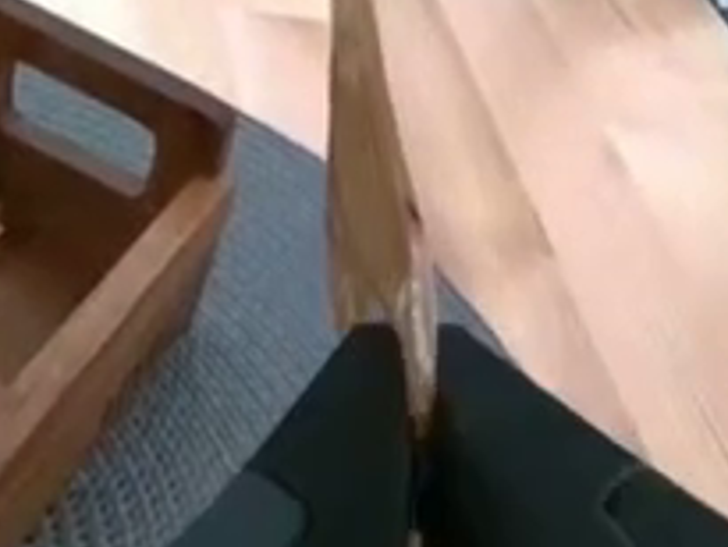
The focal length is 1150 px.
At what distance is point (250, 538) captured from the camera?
6.7cm

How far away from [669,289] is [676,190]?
2.16 inches

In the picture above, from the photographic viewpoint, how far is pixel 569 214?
0.374m

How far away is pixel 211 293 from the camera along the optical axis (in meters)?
0.297

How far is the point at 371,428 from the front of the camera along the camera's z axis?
83mm

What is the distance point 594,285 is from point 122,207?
0.509ft

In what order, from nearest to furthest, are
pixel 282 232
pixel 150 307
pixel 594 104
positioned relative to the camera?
1. pixel 150 307
2. pixel 282 232
3. pixel 594 104

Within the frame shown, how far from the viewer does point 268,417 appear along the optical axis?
0.276 m

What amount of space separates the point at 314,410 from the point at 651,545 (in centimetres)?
2.8

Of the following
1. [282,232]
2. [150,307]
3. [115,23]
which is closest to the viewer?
[150,307]

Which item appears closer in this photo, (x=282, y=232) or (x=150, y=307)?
(x=150, y=307)

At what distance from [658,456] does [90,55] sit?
0.179 meters

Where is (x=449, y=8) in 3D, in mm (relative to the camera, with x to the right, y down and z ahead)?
(33, -103, 444)

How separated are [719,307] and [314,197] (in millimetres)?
132

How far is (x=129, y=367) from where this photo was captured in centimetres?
24.6

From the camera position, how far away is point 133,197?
0.261 meters

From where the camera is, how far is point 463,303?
0.328 m

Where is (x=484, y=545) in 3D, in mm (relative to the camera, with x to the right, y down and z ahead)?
(8, 18, 80)

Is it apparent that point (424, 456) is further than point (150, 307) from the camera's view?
No

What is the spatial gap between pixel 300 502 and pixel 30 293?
209mm

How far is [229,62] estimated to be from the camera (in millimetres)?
373

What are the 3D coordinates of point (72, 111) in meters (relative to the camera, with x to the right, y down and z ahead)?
(-0.069, -0.038, 0.267)
